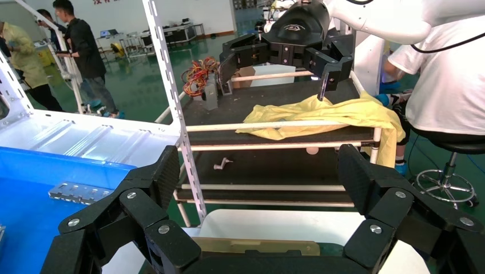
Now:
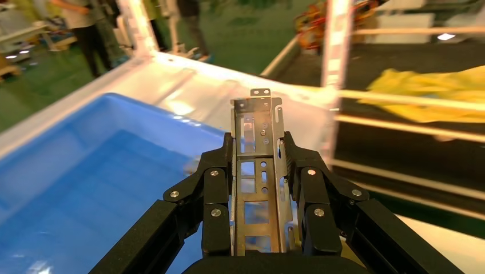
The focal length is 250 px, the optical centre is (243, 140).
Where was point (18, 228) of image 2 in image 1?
out of view
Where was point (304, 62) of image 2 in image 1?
[195, 107]
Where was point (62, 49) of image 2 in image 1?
out of view
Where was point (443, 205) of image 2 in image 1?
[317, 203]
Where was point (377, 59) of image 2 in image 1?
[251, 99]
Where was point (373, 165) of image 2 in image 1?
[263, 182]
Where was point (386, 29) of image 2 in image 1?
[259, 75]
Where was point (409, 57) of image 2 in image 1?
[273, 95]
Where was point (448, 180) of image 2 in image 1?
[317, 182]
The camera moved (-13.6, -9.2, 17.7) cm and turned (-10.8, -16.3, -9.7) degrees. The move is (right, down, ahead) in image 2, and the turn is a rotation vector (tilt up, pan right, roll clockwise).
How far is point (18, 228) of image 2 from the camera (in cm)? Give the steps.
Match in image 1: out of view, so can't triangulate
Depth ≈ 32.4 cm
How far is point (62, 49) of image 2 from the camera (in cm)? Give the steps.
Match in image 1: out of view, so can't triangulate
Depth ≈ 386.6 cm
